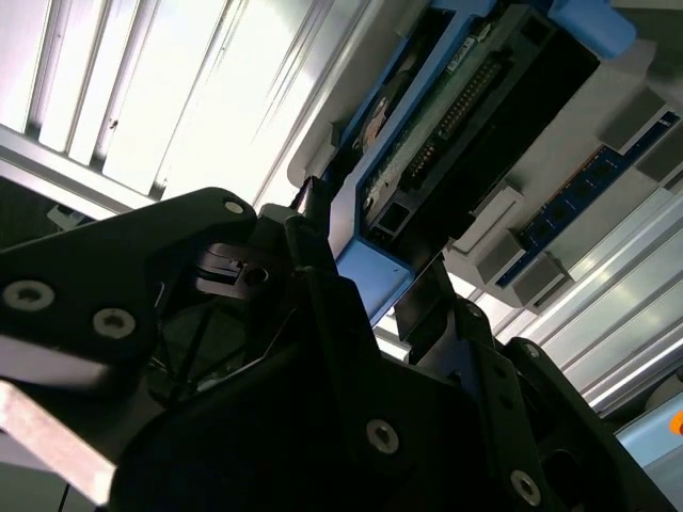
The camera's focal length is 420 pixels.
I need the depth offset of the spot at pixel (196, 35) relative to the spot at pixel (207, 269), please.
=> 5.0 inches
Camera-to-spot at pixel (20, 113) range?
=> 10.0 inches
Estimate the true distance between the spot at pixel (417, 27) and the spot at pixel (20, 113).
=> 9.4 inches
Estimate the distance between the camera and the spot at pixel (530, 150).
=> 10.1 inches
